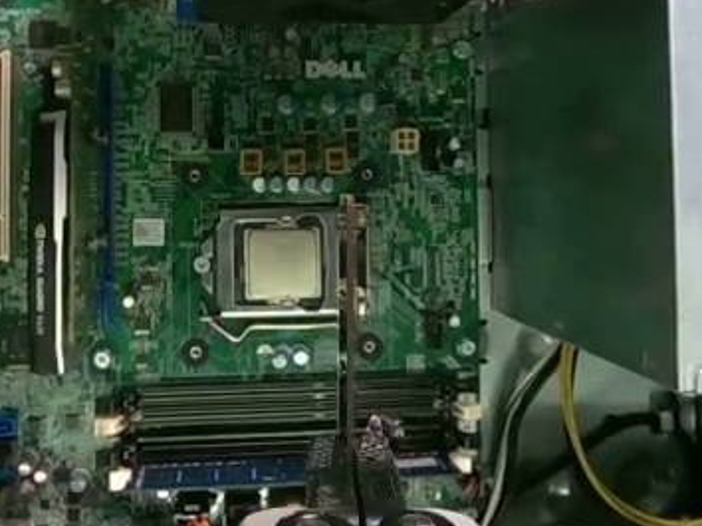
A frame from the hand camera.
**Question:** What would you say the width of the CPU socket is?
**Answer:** 0.056 meters.

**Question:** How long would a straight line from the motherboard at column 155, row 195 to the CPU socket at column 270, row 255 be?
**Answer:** 0.055 meters.

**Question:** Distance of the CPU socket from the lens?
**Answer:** 0.336 meters.

